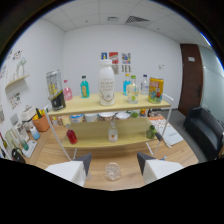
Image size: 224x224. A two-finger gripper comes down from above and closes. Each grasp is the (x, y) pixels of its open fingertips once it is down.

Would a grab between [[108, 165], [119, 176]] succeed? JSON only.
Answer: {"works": false, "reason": "blocked"}

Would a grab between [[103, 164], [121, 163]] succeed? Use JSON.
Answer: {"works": false, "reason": "slips"}

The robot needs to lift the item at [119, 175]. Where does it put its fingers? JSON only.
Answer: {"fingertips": [[102, 173], [122, 171]]}

